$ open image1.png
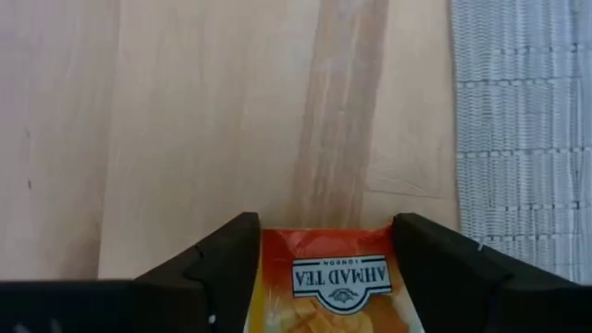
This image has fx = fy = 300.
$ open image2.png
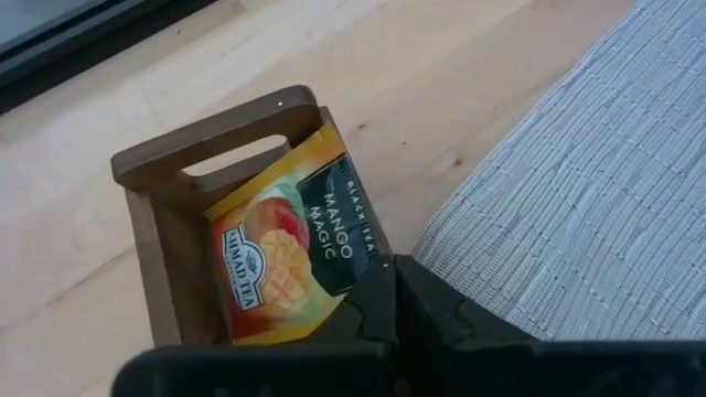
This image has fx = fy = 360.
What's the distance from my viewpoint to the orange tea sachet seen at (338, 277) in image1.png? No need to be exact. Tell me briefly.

Looks like 0.10 metres.

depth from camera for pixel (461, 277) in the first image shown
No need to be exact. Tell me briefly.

0.07 metres.

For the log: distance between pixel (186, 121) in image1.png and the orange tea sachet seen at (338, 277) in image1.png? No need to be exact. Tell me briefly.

Estimated: 0.07 metres.

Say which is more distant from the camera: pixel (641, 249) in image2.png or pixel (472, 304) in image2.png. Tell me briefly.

Probably pixel (641, 249) in image2.png.

